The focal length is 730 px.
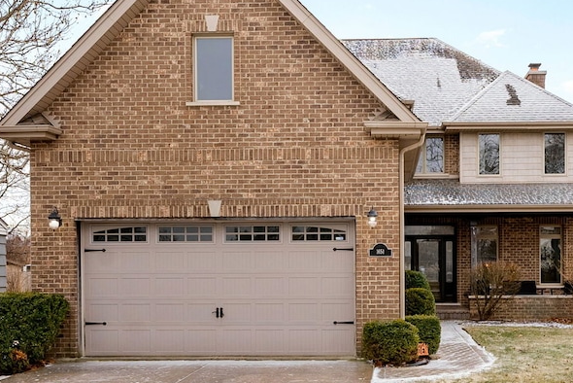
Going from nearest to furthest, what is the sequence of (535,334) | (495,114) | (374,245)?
(374,245) < (535,334) < (495,114)

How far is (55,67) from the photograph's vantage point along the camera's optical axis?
40.0 feet

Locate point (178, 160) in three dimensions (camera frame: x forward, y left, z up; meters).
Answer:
(12.47, 1.81, 0.52)

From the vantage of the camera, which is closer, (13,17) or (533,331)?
(533,331)

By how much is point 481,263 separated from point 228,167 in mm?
10299

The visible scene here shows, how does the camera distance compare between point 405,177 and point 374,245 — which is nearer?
point 374,245

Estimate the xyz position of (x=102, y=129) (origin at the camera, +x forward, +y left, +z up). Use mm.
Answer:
(12602, 3086, 1044)

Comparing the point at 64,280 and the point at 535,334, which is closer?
the point at 64,280

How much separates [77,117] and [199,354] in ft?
14.8

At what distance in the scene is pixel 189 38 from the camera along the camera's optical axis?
41.1 feet

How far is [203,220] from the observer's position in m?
12.6

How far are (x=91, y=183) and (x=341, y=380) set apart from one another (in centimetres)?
542

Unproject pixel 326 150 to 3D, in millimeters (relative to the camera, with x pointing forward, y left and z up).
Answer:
(12181, -679, 692)

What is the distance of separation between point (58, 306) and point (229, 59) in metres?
4.97

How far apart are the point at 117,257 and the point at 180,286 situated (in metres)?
1.20

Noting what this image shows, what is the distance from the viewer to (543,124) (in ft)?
65.7

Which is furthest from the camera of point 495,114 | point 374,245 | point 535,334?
point 495,114

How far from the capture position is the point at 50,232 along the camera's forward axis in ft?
41.7

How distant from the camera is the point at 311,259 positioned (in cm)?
1239

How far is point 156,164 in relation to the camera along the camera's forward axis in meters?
12.5

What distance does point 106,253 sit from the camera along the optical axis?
12801 mm

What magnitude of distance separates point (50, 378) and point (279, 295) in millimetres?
3718

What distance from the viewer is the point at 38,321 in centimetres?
1188
